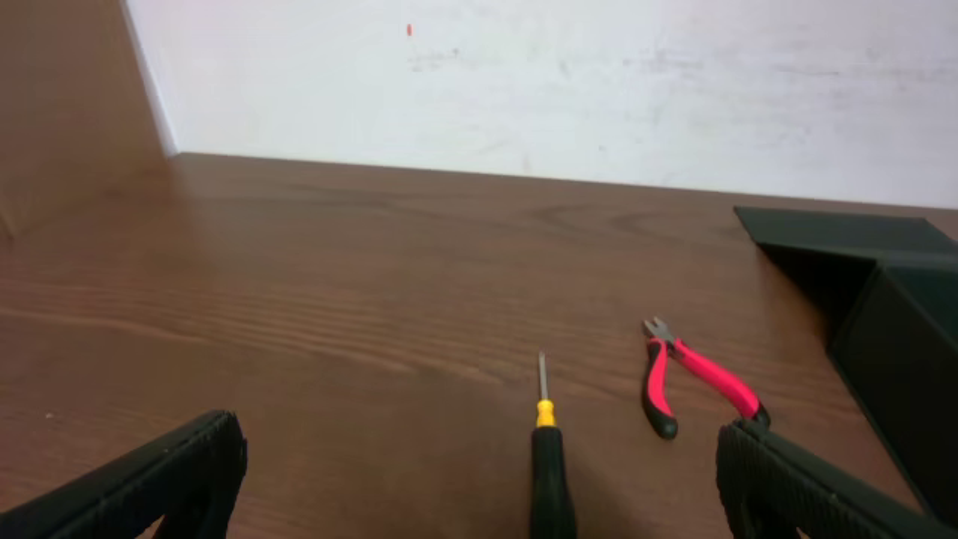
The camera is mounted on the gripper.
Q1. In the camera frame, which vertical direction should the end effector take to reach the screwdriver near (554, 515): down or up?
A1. Down.

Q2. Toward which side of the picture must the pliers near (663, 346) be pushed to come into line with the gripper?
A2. Left.

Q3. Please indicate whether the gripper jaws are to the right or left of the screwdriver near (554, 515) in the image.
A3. Left.

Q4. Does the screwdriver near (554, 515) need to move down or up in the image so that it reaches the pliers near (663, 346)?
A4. Up.

